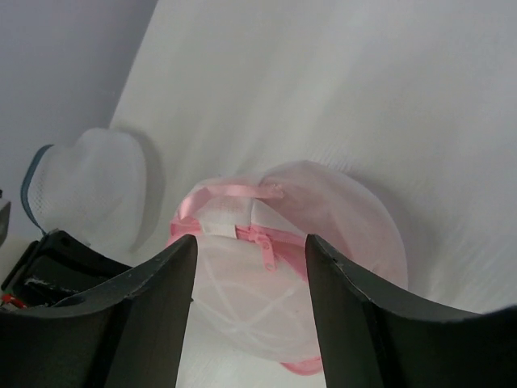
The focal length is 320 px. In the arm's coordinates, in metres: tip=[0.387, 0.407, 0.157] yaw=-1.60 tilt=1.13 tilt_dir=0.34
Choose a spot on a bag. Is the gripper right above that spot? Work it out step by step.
Bag: at (250, 221)
Spot straight below the gripper: (293, 239)
Gap right in the image ~ -0.019 m
Gap up in the image ~ 0.010 m
Image right, in the arm's axes = (cos(yaw), sin(yaw)) = (cos(-1.60), sin(-1.60)) = (-0.029, -1.000)
Image up, in the arm's axes = (-sin(yaw), cos(yaw)) = (1.000, -0.029)
Move = gap right * image right + gap up * image up = -0.019 * (-0.029, -1.000) + 0.010 * (1.000, -0.029) = (0.011, 0.019) m
Goal = tip + move = (0.387, 0.407) + (0.011, 0.019) = (0.398, 0.426) m
Length of the move = sqrt(0.011**2 + 0.019**2) = 0.022 m
Lined up (within 0.02 m)? 0.022 >= 0.02, so no
